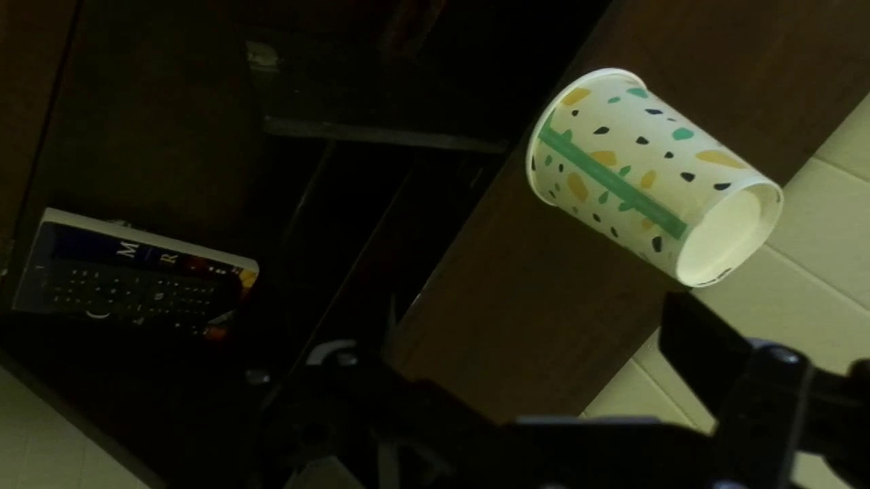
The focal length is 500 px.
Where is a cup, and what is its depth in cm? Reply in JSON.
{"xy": [627, 165], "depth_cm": 24.2}
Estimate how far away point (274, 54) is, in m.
0.332
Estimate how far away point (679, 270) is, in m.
0.230
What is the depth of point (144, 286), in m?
0.469
